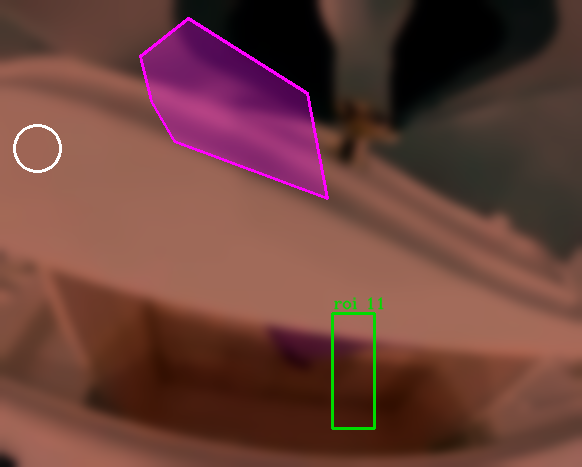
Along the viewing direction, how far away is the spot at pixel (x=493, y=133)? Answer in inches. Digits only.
25.7
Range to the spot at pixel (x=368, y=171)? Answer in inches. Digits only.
3.5
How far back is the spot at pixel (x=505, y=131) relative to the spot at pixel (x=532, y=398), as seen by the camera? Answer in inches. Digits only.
17.8
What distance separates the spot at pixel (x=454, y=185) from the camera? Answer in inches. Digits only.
29.0
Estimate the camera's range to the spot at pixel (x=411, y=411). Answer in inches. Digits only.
10.3
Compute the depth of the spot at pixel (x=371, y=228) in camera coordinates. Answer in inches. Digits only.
2.7
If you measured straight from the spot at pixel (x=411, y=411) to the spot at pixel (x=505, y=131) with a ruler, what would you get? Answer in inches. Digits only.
32.9
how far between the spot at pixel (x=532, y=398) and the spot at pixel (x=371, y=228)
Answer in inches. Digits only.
12.9
